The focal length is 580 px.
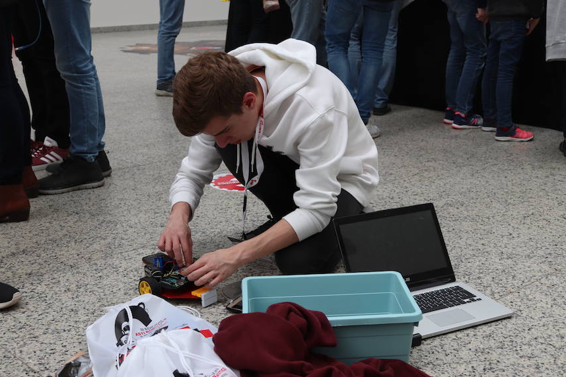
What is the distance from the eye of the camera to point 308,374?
1078mm

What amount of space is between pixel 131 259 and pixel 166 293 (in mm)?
317

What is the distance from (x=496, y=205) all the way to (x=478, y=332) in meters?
0.93

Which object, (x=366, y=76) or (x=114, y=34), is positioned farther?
(x=114, y=34)

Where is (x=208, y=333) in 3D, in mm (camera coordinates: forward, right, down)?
(1251, -162, 314)

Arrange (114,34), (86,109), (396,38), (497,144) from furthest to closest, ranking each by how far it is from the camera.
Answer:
(114,34) > (396,38) > (497,144) > (86,109)

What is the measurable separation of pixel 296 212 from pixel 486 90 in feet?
7.22

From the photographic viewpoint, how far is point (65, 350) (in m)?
1.37

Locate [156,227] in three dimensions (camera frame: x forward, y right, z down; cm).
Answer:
(209, -46, 14)

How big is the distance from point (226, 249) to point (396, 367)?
507mm

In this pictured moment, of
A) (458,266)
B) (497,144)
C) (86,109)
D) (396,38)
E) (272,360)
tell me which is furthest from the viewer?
(396,38)

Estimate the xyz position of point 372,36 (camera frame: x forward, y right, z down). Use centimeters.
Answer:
(312, 48, -82)

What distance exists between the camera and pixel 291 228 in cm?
150

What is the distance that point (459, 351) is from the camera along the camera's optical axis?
1356mm

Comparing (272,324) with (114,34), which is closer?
(272,324)

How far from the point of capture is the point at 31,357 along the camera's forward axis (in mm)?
1349

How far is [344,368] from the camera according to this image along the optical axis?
113 centimetres

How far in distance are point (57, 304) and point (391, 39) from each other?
2.84 m

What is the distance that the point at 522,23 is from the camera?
2966 mm

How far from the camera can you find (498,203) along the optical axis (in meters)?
2.27

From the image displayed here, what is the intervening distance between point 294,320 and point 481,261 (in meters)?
0.88

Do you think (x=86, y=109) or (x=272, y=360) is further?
(x=86, y=109)

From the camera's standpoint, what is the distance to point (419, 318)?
1204 mm
